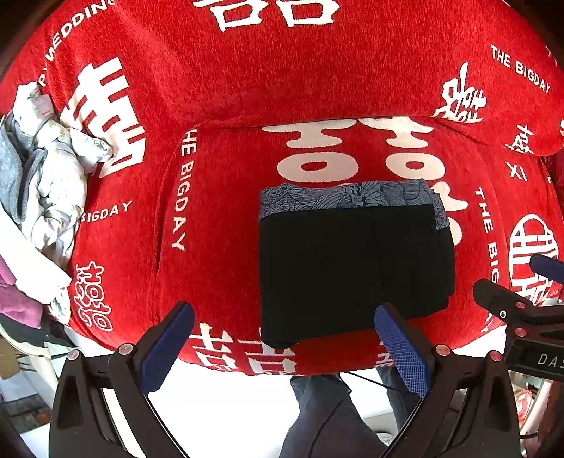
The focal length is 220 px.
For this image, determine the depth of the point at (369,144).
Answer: The point at (369,144) has a depth from the camera of 14.2 inches.
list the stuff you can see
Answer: A folded black garment with a patterned band, a red cloth with white lettering, a pile of fabric, dark gripper parts, and someone's legs in dark pants.
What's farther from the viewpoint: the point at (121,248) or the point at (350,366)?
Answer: Given the point at (121,248) and the point at (350,366), the farther one from the lens is the point at (121,248).
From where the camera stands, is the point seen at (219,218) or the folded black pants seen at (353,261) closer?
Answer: Of the point seen at (219,218) and the folded black pants seen at (353,261), the lower depth value goes to the folded black pants.
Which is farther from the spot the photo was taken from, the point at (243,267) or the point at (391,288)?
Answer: In terms of distance to the camera, between the point at (243,267) and the point at (391,288) the larger belongs to the point at (243,267).
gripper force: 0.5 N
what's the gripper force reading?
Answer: 0.5 N
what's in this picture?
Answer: A folded black garment with a grey patterned band lies on a red cloth printed with white lettering, with dark gripper parts at the edges of the view and a pile of cloth on the left.
